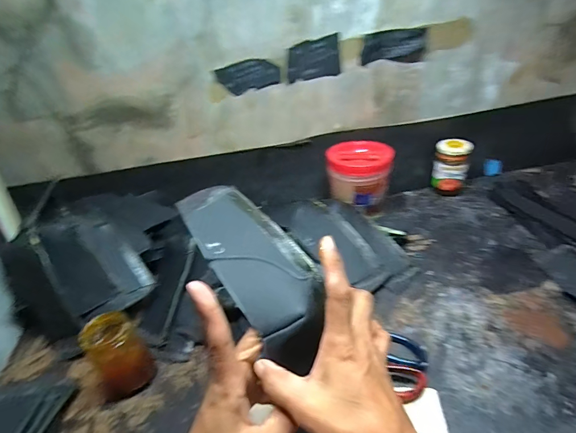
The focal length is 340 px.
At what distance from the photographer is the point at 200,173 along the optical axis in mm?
713

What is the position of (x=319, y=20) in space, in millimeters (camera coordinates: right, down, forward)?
(54, -339, 587)

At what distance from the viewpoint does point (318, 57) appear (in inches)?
24.40

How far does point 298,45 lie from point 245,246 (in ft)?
1.451

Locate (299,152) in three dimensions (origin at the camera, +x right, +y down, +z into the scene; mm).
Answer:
(25, -133, 713)

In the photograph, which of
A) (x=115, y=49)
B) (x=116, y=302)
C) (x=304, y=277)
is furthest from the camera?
(x=115, y=49)

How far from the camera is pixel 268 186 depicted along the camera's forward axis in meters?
0.735

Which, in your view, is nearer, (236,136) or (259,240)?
(259,240)

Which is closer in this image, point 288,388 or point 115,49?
point 288,388

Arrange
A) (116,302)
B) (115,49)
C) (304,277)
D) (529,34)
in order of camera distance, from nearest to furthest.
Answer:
(304,277), (116,302), (115,49), (529,34)

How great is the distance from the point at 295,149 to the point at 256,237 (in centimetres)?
41.3

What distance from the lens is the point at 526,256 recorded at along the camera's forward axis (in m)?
0.582

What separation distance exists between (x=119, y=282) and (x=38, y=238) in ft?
0.441

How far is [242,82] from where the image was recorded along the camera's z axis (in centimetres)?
62.5

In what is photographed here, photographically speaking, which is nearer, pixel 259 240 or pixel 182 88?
pixel 259 240

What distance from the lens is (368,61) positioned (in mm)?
639

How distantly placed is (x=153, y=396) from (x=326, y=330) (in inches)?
12.81

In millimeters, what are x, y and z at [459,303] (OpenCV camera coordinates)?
(264, 135, 524)

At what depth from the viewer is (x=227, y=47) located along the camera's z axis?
58.7 cm

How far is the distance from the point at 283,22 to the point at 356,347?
1.783ft

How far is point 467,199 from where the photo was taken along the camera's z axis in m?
0.732

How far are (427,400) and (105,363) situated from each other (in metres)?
0.385

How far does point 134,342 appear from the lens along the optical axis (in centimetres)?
43.0
